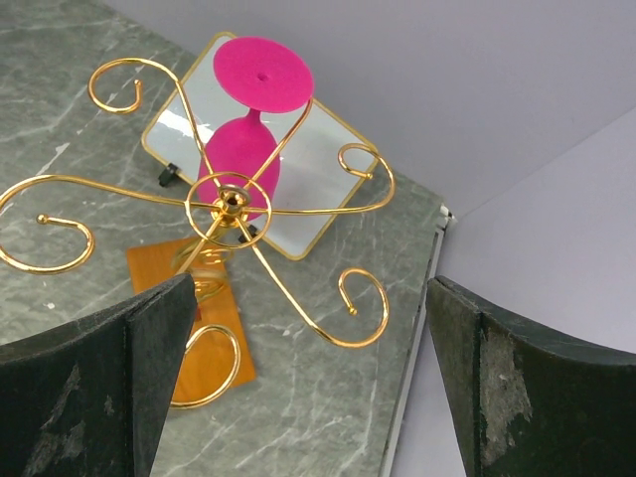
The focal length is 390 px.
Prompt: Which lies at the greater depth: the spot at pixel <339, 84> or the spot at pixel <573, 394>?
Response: The spot at pixel <339, 84>.

